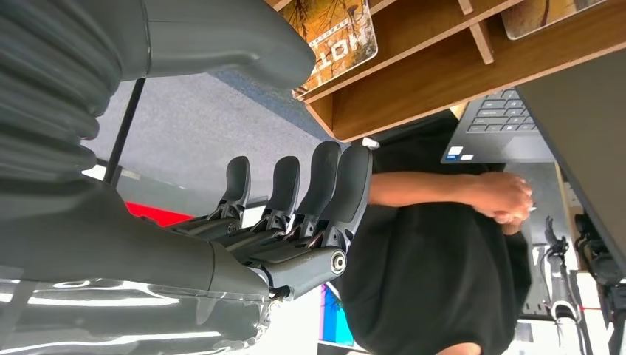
(1) How far does the spot at (596, 246) lie from the point of view of this shot in cm? No need to be exact. Write numbers in words.
Solution: One hundred forty-nine centimetres
(2) How far does the spot at (562, 276) lie from the point of view of this shot in cm? No need to be exact. Write numbers in words.
Solution: One hundred sixty-six centimetres
